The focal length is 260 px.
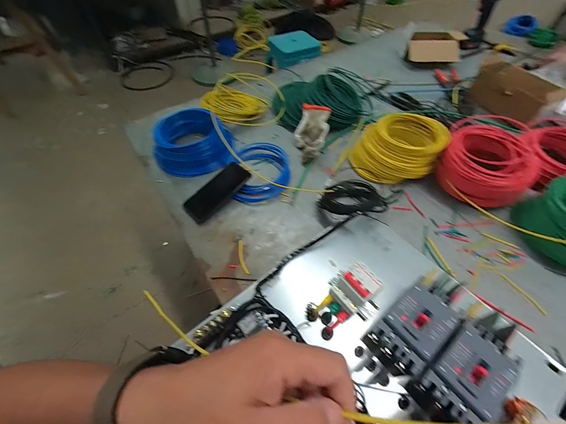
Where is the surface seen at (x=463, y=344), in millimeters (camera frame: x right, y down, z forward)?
(252, 184, 356)

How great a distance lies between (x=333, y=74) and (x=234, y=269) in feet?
2.149

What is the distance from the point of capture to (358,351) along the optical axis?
403 mm

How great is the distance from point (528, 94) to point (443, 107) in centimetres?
19.9

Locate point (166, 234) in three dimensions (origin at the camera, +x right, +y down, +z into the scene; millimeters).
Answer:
(-542, 106, 1186)

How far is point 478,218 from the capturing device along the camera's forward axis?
57.3 cm

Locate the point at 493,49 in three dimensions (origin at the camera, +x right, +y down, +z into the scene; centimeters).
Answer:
(85.7, -66.1, 103.9)

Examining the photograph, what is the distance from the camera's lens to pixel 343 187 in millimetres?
604

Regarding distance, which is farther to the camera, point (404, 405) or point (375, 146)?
point (375, 146)

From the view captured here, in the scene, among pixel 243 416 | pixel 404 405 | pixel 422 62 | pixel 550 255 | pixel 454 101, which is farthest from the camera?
pixel 422 62

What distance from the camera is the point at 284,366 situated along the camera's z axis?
6.71 inches

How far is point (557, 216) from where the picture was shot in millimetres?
481

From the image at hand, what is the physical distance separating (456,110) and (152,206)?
1154mm

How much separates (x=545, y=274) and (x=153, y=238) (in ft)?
4.211

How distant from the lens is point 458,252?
1.725 ft

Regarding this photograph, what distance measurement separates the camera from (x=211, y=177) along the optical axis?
2.053 feet

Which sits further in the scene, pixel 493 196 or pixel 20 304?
pixel 20 304

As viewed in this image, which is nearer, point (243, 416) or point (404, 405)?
point (243, 416)

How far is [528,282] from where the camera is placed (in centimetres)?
49.5

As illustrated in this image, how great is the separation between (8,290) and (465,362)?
1444mm

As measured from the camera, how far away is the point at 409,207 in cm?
58.7

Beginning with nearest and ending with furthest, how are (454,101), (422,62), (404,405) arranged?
(404,405), (454,101), (422,62)

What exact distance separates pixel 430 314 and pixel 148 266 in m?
1.180
